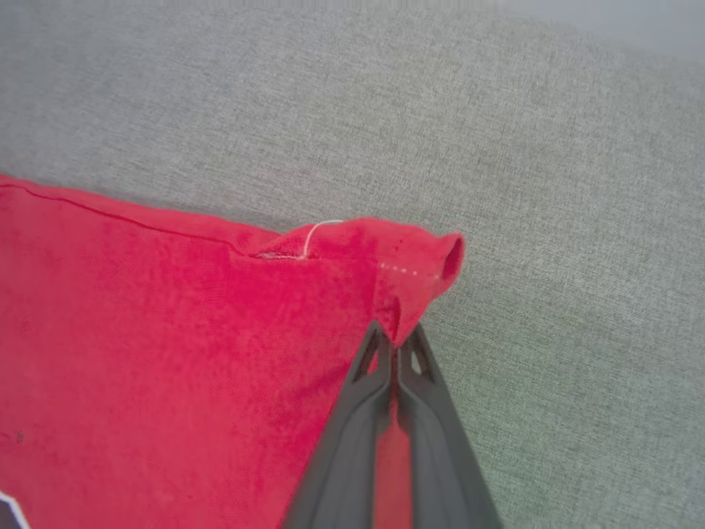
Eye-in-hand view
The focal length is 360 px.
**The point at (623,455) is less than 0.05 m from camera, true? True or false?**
false

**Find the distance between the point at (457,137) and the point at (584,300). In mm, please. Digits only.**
95

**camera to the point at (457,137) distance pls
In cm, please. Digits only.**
17.2

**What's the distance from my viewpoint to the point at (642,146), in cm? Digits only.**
16.4

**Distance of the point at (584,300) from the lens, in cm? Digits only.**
14.6

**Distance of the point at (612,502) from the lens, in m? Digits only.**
0.129

